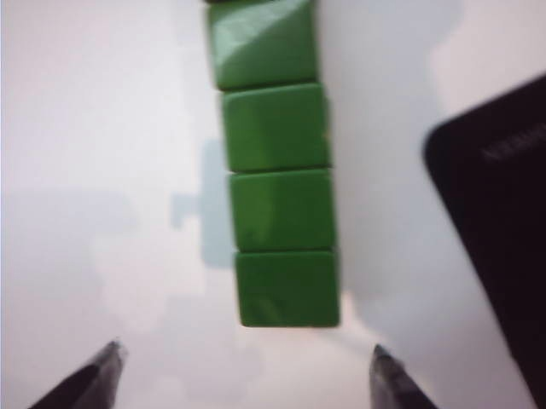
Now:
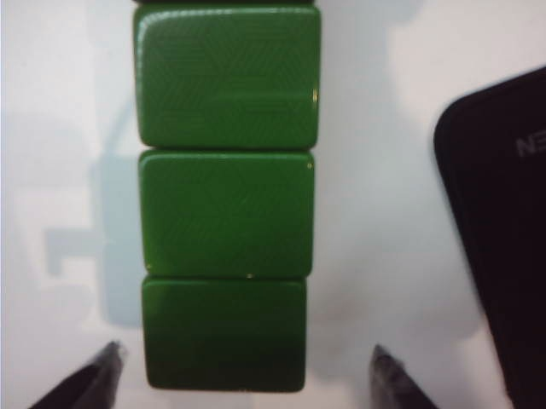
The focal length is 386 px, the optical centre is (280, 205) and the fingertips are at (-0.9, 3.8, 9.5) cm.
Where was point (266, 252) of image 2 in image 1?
[305, 232]
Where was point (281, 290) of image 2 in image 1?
[317, 256]
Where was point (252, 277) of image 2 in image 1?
[299, 248]
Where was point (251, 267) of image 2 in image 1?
[297, 242]
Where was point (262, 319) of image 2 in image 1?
[307, 276]
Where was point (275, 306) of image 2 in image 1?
[314, 267]
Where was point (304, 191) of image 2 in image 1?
[324, 192]
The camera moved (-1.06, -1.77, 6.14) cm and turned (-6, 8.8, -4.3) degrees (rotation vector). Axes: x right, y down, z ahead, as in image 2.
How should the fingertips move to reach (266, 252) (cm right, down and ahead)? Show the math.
In image 1: (305, 232)
Lens distortion: small
Without the rotation = (305, 232) rotated by (6, -8.8, 4.3) degrees = (245, 191)
Disparity in y = 191 - 252 = -61 px
Pixels from centre = 191 - 205 = -14 px
Depth = (focal length × move down - pixels from centre × move ahead) / disparity = (386 × (-1.77) - (-14) × 6.14) / (-61) = (-683.22 - (-85.96)) / (-61) = -597.26 / (-61) = 9.8 cm
Right of the camera = (x - centre x) × depth / focal length = (266 - 280) × 9.8 / 386 = -0.4 cm
Down from the camera = (y - centre y) × depth / focal length = (252 - 205) × 9.8 / 386 = 1.2 cm
From the fingertips = (right, down, depth) - fingertips = (-0.4, 1.2, 9.8) - (-0.9, 3.8, 9.5) = (0.5, -2.6, 0.3) cm
Between the fingers? no
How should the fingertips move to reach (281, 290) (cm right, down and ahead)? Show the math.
In image 1: (317, 256)
Lens distortion: small
Without the rotation = (317, 256) rotated by (6, -8.8, 4.3) degrees = (255, 216)
Disparity in y = 216 - 290 = -74 px
Pixels from centre = 216 - 205 = 11 px
Depth = (focal length × move down - pixels from centre × move ahead) / disparity = (386 × (-1.77) - 11 × 6.14) / (-74) = (-683.22 - 67.54) / (-74) = -750.76 / (-74) = 10.1 cm
Right of the camera = (x - centre x) × depth / focal length = (281 - 280) × 10.1 / 386 = 0.0 cm
Down from the camera = (y - centre y) × depth / focal length = (290 - 205) × 10.1 / 386 = 2.2 cm
From the fingertips = (right, down, depth) - fingertips = (0.0, 2.2, 10.1) - (-0.9, 3.8, 9.5) = (0.9, -1.6, 0.6) cm
Between the fingers? maybe
